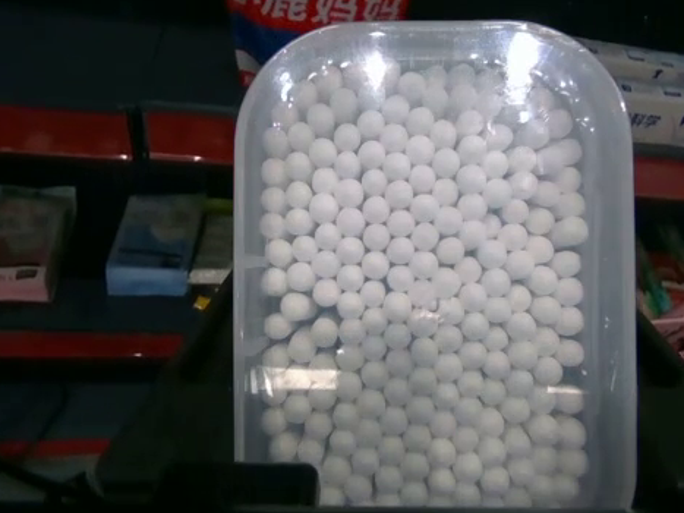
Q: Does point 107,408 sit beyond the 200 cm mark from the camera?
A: No
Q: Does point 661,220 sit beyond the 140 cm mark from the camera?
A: No
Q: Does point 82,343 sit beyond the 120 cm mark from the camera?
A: No
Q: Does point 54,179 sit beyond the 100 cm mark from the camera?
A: No
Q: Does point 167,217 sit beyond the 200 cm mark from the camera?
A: No
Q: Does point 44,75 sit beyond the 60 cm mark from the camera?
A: No
